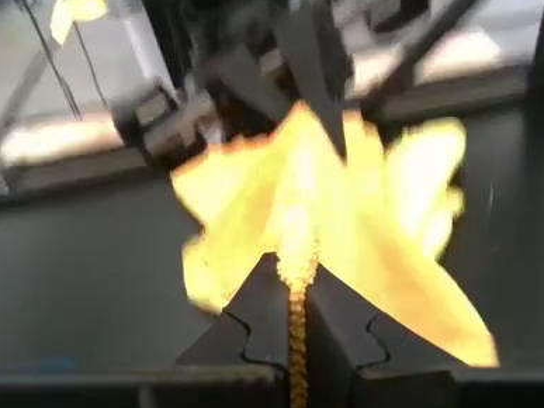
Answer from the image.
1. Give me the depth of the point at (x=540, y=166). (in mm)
476mm
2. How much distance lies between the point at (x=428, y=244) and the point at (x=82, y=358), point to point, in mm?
330mm
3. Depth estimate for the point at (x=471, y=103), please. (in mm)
556mm
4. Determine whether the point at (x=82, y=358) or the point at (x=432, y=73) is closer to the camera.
the point at (x=82, y=358)
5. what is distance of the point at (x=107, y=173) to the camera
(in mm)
583mm
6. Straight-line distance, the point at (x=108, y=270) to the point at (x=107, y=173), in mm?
158mm
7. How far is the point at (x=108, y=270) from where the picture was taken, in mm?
479mm
